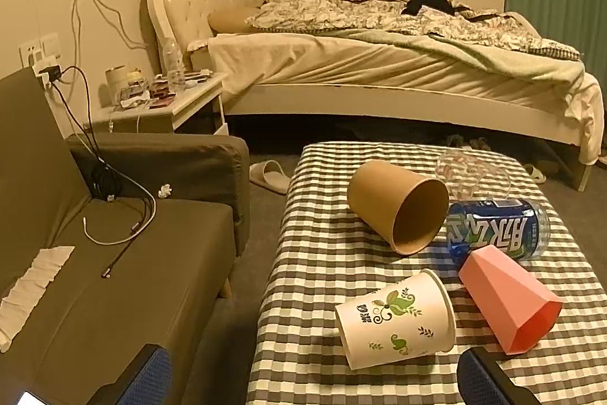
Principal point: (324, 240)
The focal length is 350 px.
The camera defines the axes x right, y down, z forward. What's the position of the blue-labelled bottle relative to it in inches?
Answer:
8.2, -0.9, 12.7
